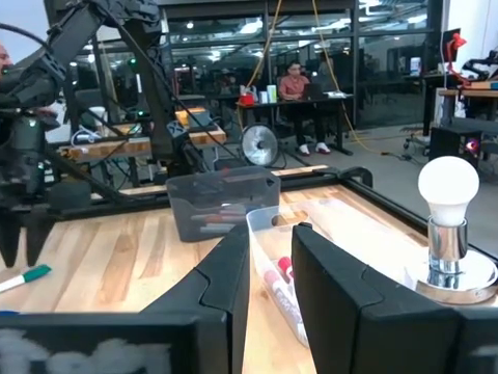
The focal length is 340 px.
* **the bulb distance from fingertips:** 32 cm
